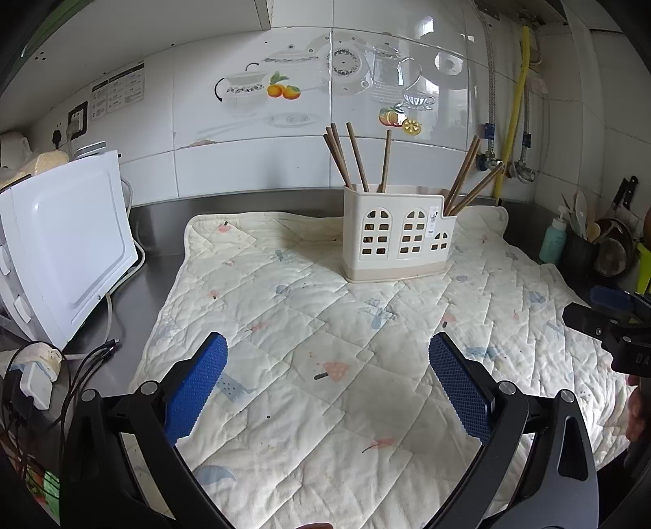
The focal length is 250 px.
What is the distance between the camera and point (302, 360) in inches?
9.89

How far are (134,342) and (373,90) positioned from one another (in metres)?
0.607

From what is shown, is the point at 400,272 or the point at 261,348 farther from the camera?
the point at 400,272

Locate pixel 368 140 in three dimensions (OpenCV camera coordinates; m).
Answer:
(0.083, -0.252, 0.468)

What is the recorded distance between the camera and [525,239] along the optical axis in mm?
607

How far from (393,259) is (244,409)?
29.6 centimetres

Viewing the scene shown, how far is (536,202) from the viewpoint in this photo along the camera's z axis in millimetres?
570

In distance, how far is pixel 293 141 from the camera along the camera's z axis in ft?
1.477

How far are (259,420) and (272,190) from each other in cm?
41.1

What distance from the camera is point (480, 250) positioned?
51.5 cm

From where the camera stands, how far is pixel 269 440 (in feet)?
0.551

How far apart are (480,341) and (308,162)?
435 millimetres

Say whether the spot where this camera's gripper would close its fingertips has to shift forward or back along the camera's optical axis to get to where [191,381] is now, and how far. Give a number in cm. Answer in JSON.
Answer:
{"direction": "back", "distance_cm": 5.7}

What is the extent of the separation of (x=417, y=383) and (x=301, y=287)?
0.218 m

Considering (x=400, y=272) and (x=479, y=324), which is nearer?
(x=479, y=324)

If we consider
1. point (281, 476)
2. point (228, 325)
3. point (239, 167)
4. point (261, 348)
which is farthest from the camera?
point (239, 167)

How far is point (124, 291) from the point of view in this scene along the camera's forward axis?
36.1cm

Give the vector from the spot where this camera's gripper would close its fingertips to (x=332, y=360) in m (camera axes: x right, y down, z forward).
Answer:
(0.005, 0.068, 0.123)

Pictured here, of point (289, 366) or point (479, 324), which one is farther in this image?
point (479, 324)

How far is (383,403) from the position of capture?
0.672 ft

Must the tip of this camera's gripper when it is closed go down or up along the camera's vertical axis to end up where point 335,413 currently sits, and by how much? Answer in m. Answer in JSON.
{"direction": "down", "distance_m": 0.099}

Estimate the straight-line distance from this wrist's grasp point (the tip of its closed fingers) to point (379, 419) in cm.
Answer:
12.8

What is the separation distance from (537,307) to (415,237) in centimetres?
25.8

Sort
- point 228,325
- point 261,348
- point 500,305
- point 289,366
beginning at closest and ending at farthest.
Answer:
point 289,366 < point 261,348 < point 228,325 < point 500,305

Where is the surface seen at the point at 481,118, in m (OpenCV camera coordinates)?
(0.377, -0.358, 0.459)

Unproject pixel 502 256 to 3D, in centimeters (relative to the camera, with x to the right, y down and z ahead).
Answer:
(40.6, -1.6, 48.4)

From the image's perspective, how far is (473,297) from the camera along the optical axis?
352mm
